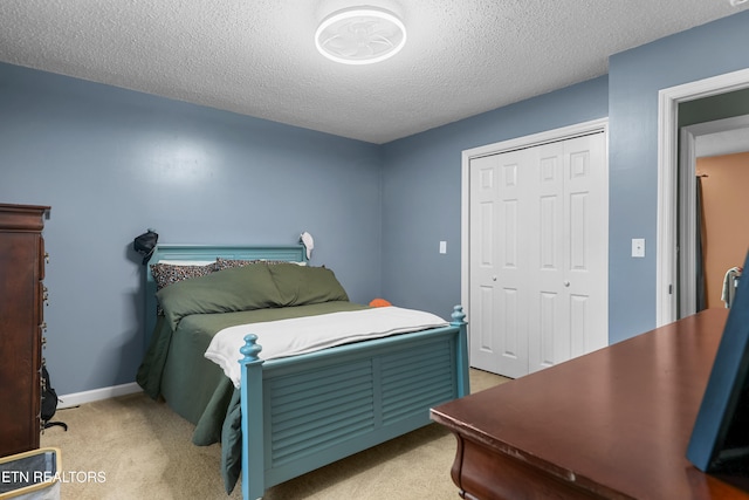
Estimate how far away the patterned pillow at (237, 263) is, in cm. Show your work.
Endpoints: (215, 261), (260, 261)
True size ≈ 37.0 cm
Apparent size = 260 - 215 = 45 px
Focal length ≈ 400 px
Distance = focal length × true size / apparent size = 400 × 37.0 / 45 = 328.9 cm
